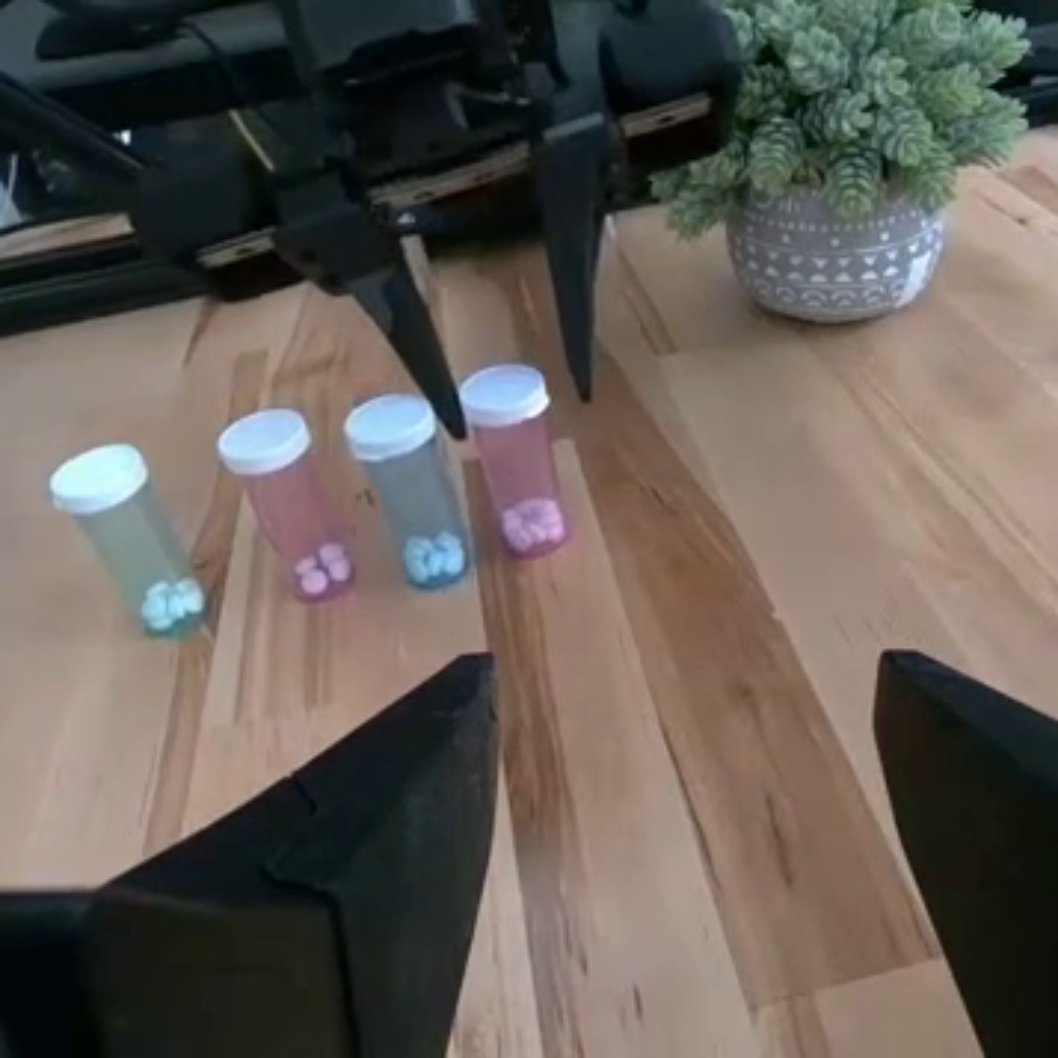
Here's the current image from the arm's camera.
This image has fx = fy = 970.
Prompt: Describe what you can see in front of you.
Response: Four translucent bottles with small round pieces inside stand in a row on a wooden surface. A leafy plant in a patterned pot sits behind them to the right. Another black gripper reaches in from the far side, and the jaws of your own gripper show at the bottom.

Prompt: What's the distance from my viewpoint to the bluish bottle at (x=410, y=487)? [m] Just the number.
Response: 0.296

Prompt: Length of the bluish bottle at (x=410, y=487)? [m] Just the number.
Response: 0.064

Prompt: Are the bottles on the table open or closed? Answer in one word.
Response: Closed

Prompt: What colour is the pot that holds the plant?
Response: The pot is grey with a white pattern.

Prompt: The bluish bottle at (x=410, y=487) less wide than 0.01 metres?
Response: No.

